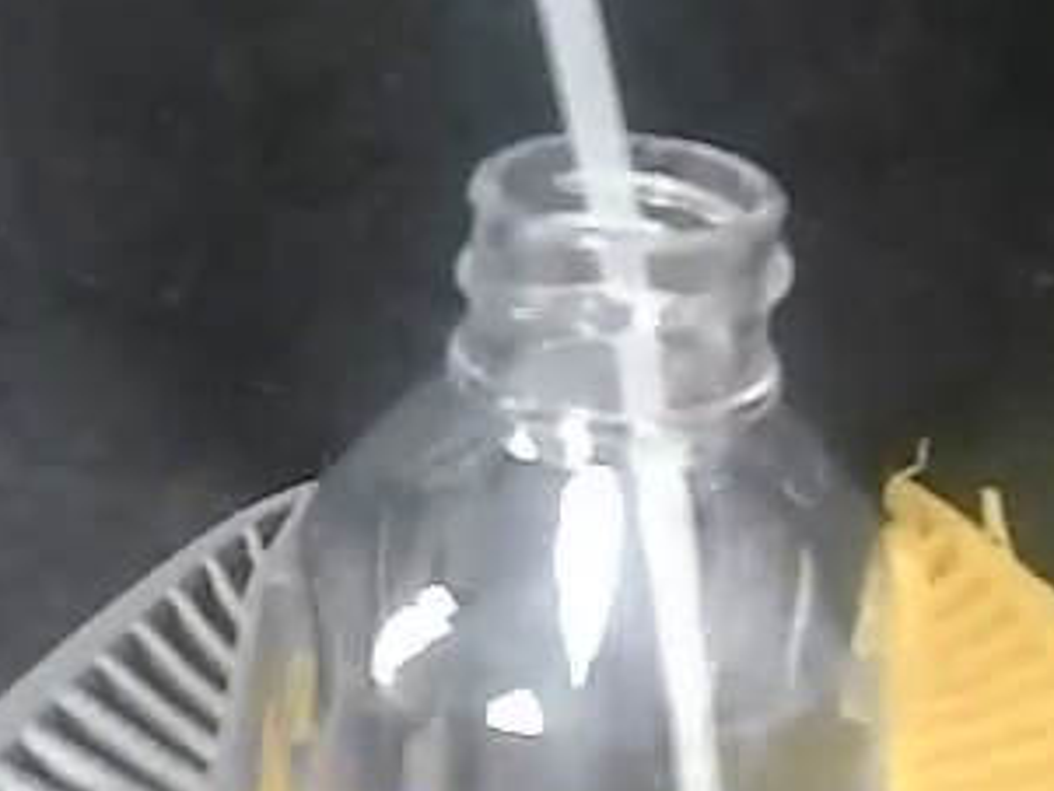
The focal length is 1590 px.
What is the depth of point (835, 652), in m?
0.111
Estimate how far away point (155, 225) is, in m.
0.116
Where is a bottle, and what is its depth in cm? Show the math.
Position in the image: (516, 684)
Opposite edges: (303, 648), (867, 661)
Span in pixels = √((867 - 303)² + (661 - 648)²) = 564 px
Actual span ≈ 4.0 cm
Distance from the camera = focal length · actual span / span in pixels = 1590 · 4.0 / 564 = 11.3 cm
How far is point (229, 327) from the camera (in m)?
0.119
